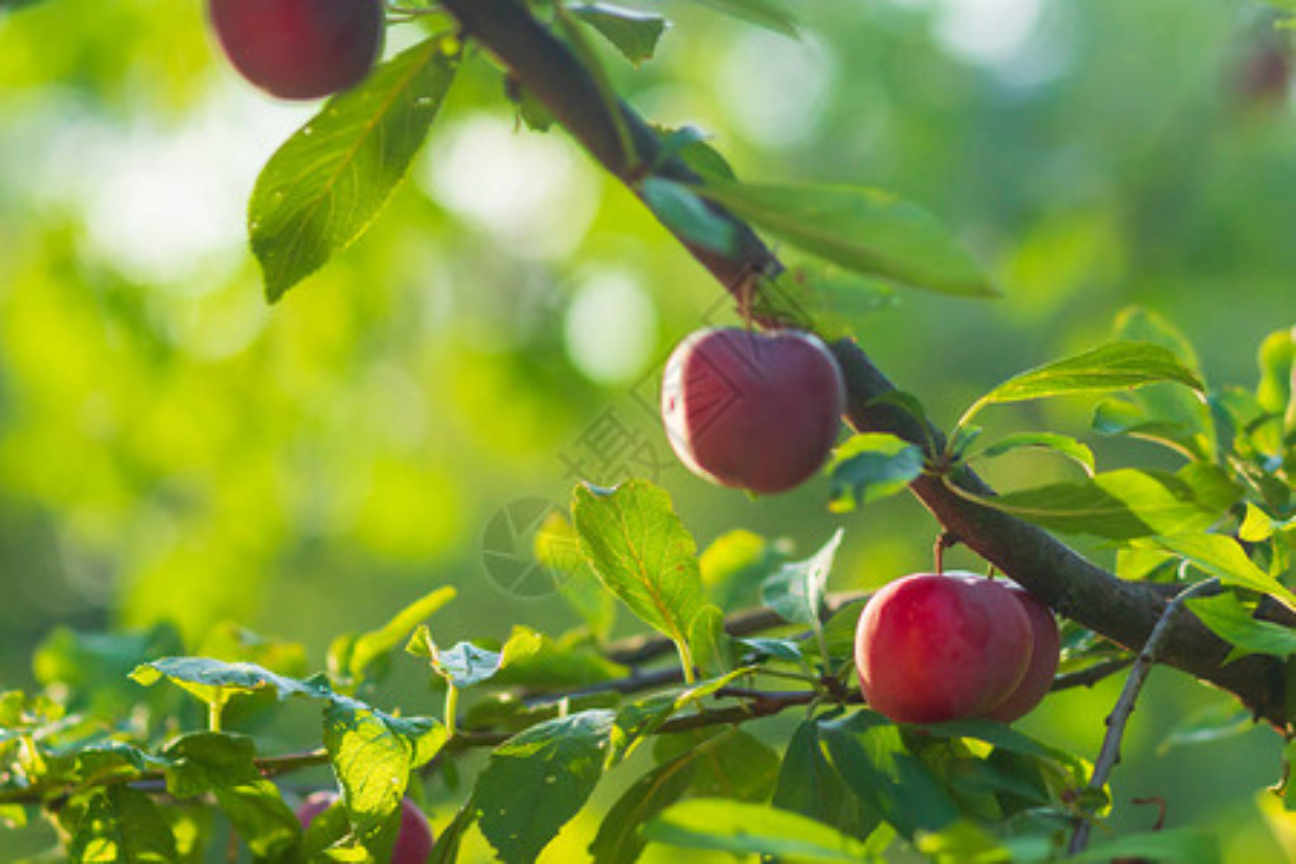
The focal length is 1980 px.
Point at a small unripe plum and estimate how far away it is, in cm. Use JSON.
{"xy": [753, 407], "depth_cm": 37.3}
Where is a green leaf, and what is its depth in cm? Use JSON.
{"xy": [1124, 502], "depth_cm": 39.9}
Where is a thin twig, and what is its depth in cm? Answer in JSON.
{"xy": [1130, 701], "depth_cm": 40.1}
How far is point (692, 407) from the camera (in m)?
0.383
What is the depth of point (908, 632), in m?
0.420
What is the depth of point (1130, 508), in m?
0.400
